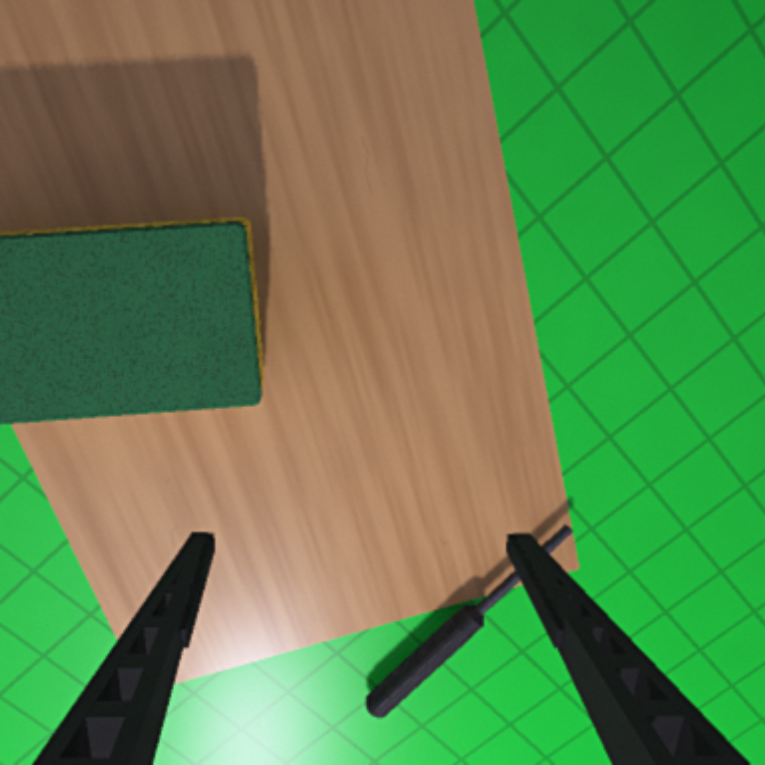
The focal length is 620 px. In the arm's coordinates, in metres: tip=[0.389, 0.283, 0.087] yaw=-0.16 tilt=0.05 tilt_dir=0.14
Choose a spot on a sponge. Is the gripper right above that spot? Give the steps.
Sponge: at (108, 319)
Where the gripper would land: (333, 412)
Error right in the image ≈ -0.075 m
Error up in the image ≈ 0.045 m
Image right, in the arm's axes = (cos(yaw), sin(yaw)) = (cos(-0.16), sin(-0.16)) = (0.987, -0.159)
Image up, in the arm's axes = (-sin(yaw), cos(yaw)) = (0.159, 0.987)
Move = error right · image right + error up · image up = -0.075 · (0.987, -0.159) + 0.045 · (0.159, 0.987) = (-0.067, 0.056) m
New position = tip + move = (0.389, 0.283) + (-0.067, 0.056) = (0.322, 0.339) m
Length of the move = √((-0.067)² + 0.056²) = 0.087 m
Lined up (within 0.02 m)? 0.087 ≥ 0.02, so no
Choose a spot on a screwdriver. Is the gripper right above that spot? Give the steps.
Screwdriver: at (443, 644)
Where the gripper would land: (333, 412)
Error right in the image ≈ 0.049 m
Error up in the image ≈ -0.105 m
Image right, in the arm's axes = (cos(yaw), sin(yaw)) = (cos(-0.16), sin(-0.16)) = (0.987, -0.159)
Image up, in the arm's axes = (-sin(yaw), cos(yaw)) = (0.159, 0.987)
Move = error right · image right + error up · image up = 0.049 · (0.987, -0.159) + (-0.105) · (0.159, 0.987) = (0.032, -0.111) m
New position = tip + move = (0.389, 0.283) + (0.032, -0.111) = (0.421, 0.172) m
Length of the move = √(0.032² + (-0.111)²) = 0.116 m
Lined up (within 0.02 m)? 0.116 ≥ 0.02, so no
